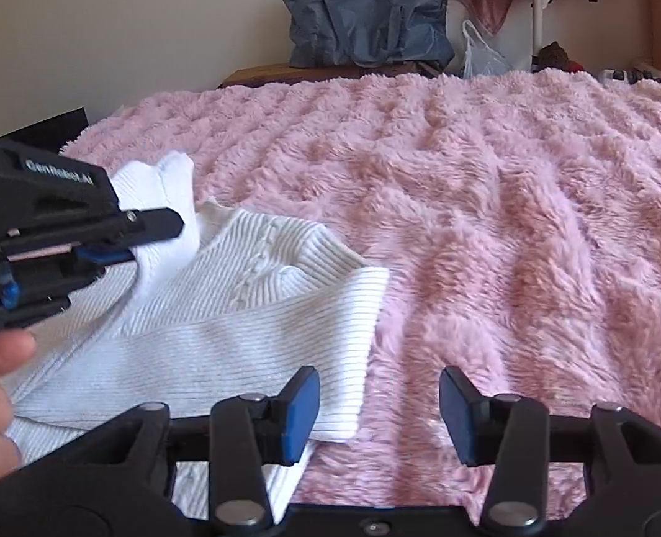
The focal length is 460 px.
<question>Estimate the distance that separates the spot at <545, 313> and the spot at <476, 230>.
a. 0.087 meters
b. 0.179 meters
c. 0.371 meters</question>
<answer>a. 0.087 meters</answer>
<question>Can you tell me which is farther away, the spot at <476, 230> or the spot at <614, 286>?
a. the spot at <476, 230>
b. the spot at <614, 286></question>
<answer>a. the spot at <476, 230></answer>
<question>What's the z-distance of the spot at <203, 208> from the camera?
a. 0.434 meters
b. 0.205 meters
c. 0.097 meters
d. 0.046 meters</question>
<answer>a. 0.434 meters</answer>
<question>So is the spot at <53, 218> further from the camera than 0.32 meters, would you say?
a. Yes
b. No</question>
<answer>b. No</answer>
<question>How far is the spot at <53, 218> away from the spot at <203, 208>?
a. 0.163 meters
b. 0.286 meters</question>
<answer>b. 0.286 meters</answer>
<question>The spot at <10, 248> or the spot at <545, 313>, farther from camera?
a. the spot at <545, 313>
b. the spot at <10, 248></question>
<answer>a. the spot at <545, 313></answer>
